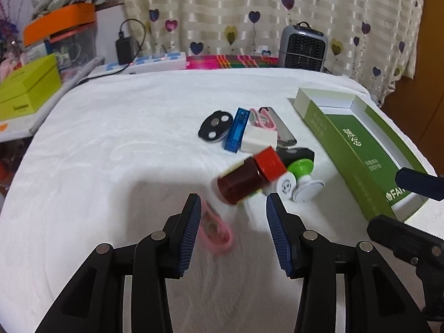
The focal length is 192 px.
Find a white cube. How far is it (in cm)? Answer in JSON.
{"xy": [259, 138], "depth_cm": 21.4}
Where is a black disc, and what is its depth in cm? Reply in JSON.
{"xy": [216, 127], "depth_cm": 23.0}
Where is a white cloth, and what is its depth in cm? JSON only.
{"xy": [108, 155], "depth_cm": 19.4}
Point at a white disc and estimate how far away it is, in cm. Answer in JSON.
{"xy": [284, 184], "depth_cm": 16.6}
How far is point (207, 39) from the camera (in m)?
0.58
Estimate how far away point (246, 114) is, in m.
0.23
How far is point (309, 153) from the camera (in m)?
0.20
